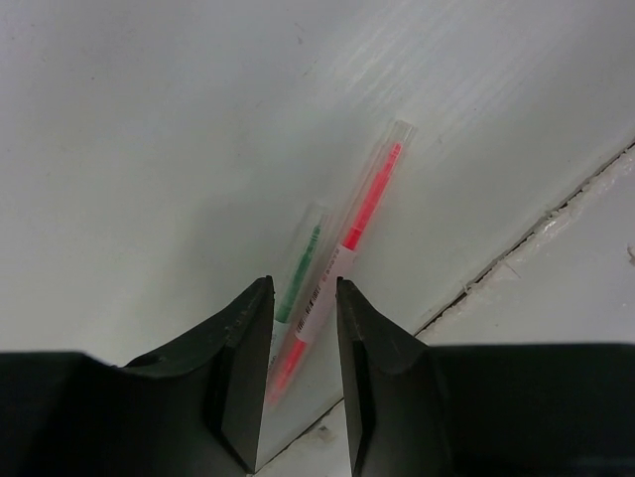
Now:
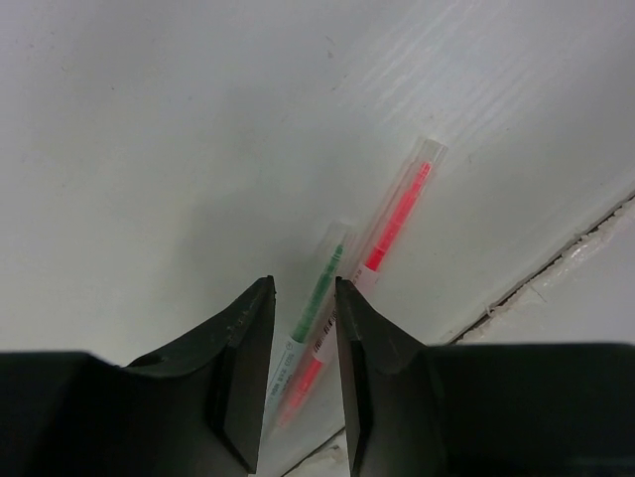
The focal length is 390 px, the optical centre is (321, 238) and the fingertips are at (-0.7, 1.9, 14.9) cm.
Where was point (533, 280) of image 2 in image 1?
[507, 257]
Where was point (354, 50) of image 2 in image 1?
[324, 35]
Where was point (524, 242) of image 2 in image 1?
[497, 220]
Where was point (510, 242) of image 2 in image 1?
[483, 220]
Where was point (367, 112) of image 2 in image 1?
[338, 95]
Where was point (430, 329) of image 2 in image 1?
[410, 308]
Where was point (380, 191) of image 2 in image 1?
[354, 171]
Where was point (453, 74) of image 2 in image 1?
[421, 57]
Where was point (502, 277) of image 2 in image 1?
[478, 255]
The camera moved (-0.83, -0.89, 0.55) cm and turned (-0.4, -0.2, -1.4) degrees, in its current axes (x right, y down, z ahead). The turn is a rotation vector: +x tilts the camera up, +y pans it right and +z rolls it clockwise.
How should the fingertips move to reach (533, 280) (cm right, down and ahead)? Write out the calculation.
Match in image 1: (507, 257)
Lens distortion: small
Without the rotation = (507, 257) rotated by (0.4, 0.2, 1.4) degrees = (508, 259)
Shift in x = 508 - 533 = -25 px
Pixels from centre = 508 - 321 = 187 px
Depth = (focal length · move right - pixels from centre · move ahead) / shift = (390 · (-0.83) - 187 · 0.55) / (-25) = (-323.7 - 102.85) / (-25) = -426.55 / (-25) = 17.1 cm
Right of the camera = (x - centre x) · depth / focal length = (533 - 321) · 17.1 / 390 = 9.3 cm
Down from the camera = (y - centre y) · depth / focal length = (280 - 238) · 17.1 / 390 = 1.8 cm
Offset = (right, down, depth) - fingertips = (9.3, 1.8, 17.1) - (-0.7, 1.9, 14.9) = (10.0, -0.1, 2.2) cm
Between the fingers? no
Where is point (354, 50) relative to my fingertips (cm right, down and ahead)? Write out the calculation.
Match in image 1: (324, 35)
Lens distortion: small
Without the rotation = (324, 35) rotated by (0.4, 0.2, 1.4) degrees = (330, 32)
Shift in x = 330 - 354 = -24 px
Pixels from centre = 330 - 321 = 9 px
Depth = (focal length · move right - pixels from centre · move ahead) / shift = (390 · (-0.83) - 9 · 0.55) / (-24) = (-323.7 - 4.95) / (-24) = -328.65 / (-24) = 13.7 cm
Right of the camera = (x - centre x) · depth / focal length = (354 - 321) · 13.7 / 390 = 1.2 cm
Down from the camera = (y - centre y) · depth / focal length = (50 - 238) · 13.7 / 390 = -6.6 cm
Offset = (right, down, depth) - fingertips = (1.2, -6.6, 13.7) - (-0.7, 1.9, 14.9) = (1.9, -8.5, -1.2) cm
Between the fingers? no
